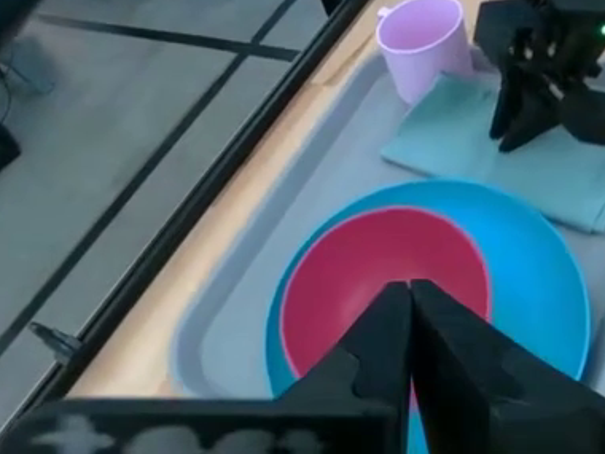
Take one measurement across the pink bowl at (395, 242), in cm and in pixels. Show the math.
Actual size ≈ 15.6 cm
Edge pixels: (281, 310), (476, 250)
Size in the image = √((476 - 281)² + (310 - 250)²) = 204 px
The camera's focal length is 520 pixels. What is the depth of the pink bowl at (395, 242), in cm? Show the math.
Distance = focal length × actual size / size in the image = 520 × 15.6 / 204 = 39.8 cm
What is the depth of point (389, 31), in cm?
52.7
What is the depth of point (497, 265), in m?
0.426
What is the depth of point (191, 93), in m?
2.361
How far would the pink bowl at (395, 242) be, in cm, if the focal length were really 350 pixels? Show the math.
Distance = focal length × actual size / size in the image = 350 × 15.6 / 204 = 26.8 cm
